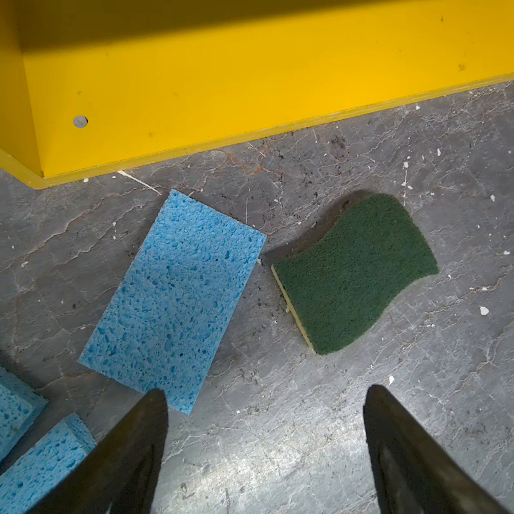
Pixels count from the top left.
Distance from the fingertips to the dark-green sponge at pixel column 354, row 270: 0.128 m.
Along where the gripper points, the separation between its tips and the pitted light-blue sponge at pixel column 174, row 298 is 0.094 m.
The off-center distance of the pitted light-blue sponge at pixel column 174, row 298 from the gripper centerline is 0.062 m to the left.
